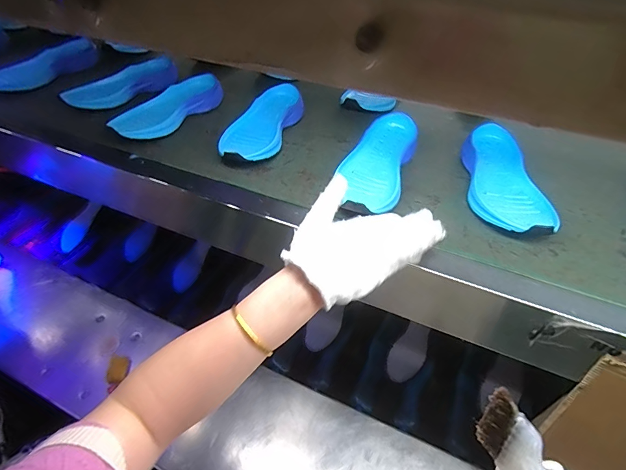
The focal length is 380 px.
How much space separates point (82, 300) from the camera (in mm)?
919

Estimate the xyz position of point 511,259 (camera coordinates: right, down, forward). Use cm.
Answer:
(22.7, 2.9, 43.7)

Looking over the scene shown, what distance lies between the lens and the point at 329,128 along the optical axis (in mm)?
670

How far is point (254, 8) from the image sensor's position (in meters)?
0.221

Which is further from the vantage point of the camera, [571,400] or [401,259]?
[571,400]

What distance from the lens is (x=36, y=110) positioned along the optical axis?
2.508ft

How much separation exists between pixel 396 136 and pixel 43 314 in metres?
0.898

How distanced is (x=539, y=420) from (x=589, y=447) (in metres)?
0.055

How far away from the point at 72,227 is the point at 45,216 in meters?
0.167

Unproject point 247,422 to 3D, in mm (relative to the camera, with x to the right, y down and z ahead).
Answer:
(-123, 348, 709)

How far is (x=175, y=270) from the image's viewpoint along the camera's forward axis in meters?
1.024

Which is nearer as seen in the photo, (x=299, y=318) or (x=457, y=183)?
(x=299, y=318)

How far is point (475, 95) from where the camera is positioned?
0.200 m

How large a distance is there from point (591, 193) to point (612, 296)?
0.206 meters

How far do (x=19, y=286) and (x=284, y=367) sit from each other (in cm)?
73.1

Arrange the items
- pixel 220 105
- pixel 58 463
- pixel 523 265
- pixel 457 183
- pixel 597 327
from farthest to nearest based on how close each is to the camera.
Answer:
pixel 220 105, pixel 457 183, pixel 523 265, pixel 597 327, pixel 58 463

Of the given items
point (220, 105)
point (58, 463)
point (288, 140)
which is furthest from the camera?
point (220, 105)

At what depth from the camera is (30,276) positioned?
1036 mm

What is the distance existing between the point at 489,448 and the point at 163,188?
0.965 meters

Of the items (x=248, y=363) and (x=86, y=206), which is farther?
(x=86, y=206)

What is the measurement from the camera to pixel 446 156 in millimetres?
618

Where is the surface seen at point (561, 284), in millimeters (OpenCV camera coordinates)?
(266, 52, 408)

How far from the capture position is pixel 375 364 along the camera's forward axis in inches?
32.58
